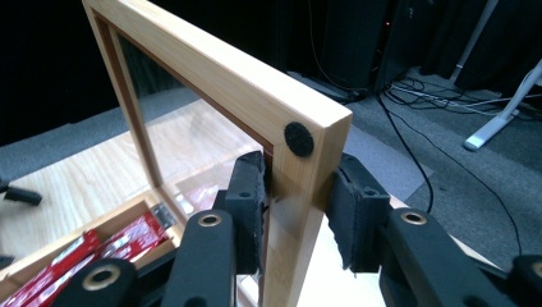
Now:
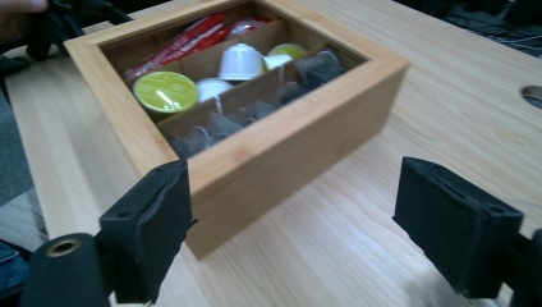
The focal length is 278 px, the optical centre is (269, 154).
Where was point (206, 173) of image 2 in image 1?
out of view
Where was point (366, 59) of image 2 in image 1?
out of view
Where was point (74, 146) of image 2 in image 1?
out of view
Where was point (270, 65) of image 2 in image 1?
out of view
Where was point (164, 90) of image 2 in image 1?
out of view
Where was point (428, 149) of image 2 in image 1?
out of view
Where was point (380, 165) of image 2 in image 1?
out of view
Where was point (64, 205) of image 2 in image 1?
out of view
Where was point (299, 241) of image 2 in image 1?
out of view
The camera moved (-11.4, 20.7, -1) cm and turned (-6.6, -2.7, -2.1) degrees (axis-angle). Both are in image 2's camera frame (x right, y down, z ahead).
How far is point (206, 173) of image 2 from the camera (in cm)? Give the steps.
Same point in image 1: out of view, so can't triangulate
Estimated depth ≈ 17.1 cm
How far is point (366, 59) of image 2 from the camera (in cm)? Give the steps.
Same point in image 1: out of view, so can't triangulate
Estimated depth ≈ 25.1 cm
